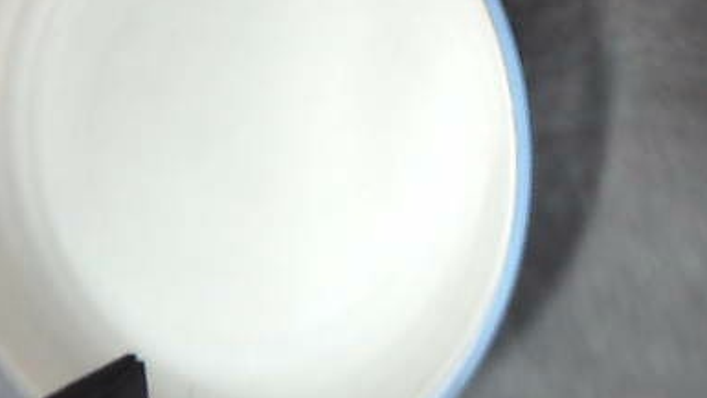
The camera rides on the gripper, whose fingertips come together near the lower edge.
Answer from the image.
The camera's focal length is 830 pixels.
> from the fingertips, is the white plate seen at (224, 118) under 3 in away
No
